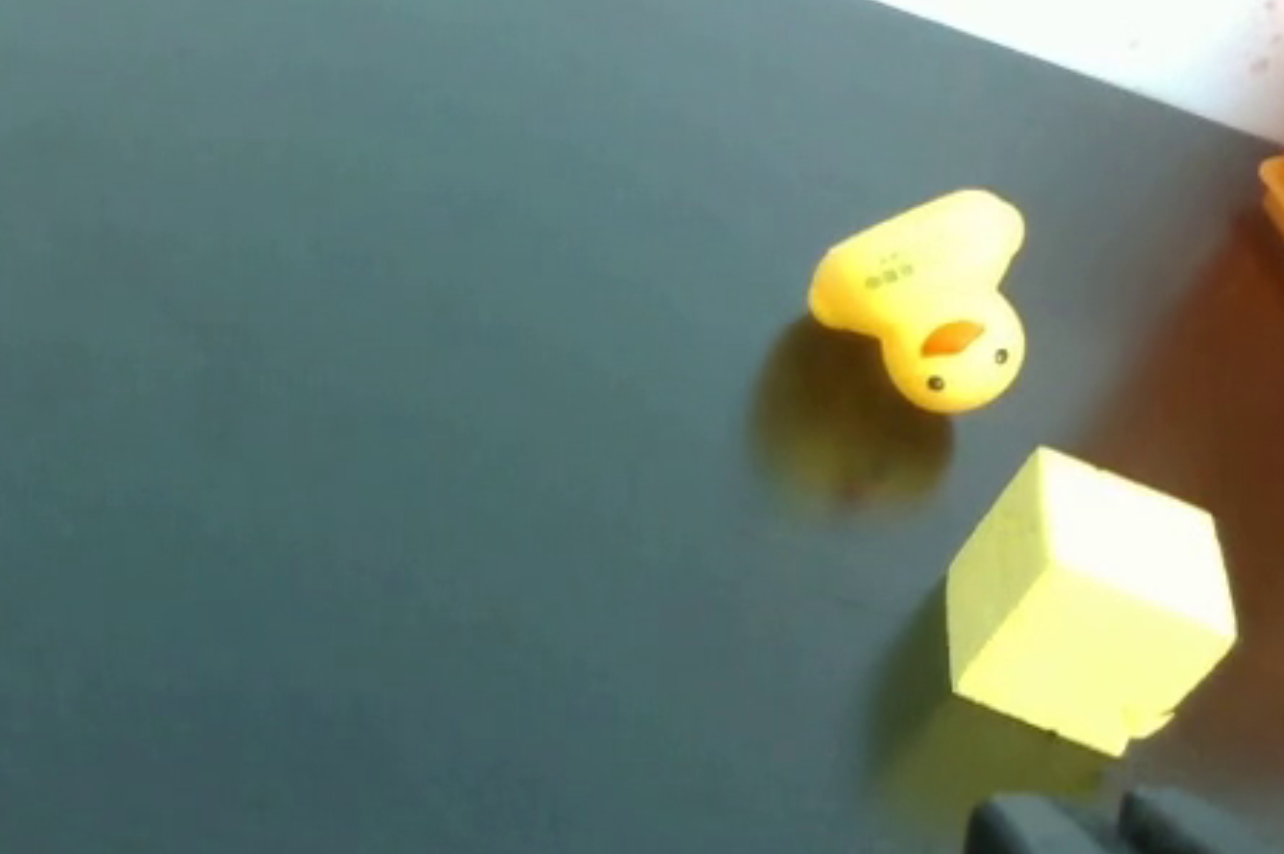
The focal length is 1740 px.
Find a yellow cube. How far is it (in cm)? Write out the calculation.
Location: (1092, 613)
Edge pixels: (958, 554), (1221, 657)
Size in pixels = sqrt((1221 - 958)^2 + (657 - 554)^2) = 282 px
True size: about 5.5 cm
Distance = focal length * true size / size in pixels = 1740 * 5.5 / 282 = 33.9 cm
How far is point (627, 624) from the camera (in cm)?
32.3
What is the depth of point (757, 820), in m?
0.296
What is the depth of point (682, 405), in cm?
38.2
